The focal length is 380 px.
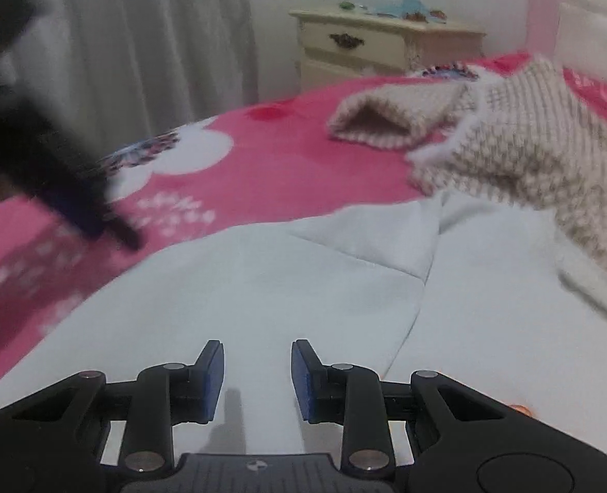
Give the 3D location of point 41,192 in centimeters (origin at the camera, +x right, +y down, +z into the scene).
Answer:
(-13.7, -3.0, 16.8)

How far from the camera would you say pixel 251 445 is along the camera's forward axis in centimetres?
14.9

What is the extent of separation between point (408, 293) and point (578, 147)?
0.23m

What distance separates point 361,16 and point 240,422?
3.699 feet

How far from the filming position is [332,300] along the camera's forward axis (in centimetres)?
21.9

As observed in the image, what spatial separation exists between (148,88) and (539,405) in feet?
4.15

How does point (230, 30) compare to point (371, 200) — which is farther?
point (230, 30)

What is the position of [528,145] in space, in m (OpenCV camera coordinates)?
(0.213, -0.094, 0.309)

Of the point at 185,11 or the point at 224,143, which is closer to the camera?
the point at 224,143

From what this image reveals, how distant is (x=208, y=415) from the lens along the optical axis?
8.3 cm

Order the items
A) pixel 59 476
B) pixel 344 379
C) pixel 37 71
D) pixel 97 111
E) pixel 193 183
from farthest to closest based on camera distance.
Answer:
pixel 97 111 > pixel 37 71 > pixel 193 183 > pixel 344 379 > pixel 59 476

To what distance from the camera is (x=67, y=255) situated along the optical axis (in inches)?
9.90

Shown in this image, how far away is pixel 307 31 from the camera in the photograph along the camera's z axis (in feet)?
3.83

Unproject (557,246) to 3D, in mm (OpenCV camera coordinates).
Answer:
(197, -2, 250)

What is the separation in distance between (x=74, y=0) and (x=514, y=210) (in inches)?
46.10

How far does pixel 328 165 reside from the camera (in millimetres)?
349

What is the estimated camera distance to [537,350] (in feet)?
0.61

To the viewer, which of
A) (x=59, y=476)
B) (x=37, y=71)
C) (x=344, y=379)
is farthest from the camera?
(x=37, y=71)

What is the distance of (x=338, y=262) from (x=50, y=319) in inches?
7.42

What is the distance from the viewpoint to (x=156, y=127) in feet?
3.89

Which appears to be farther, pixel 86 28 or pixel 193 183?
pixel 86 28

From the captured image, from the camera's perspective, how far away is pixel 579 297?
214 mm

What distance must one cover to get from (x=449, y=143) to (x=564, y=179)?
0.12 metres
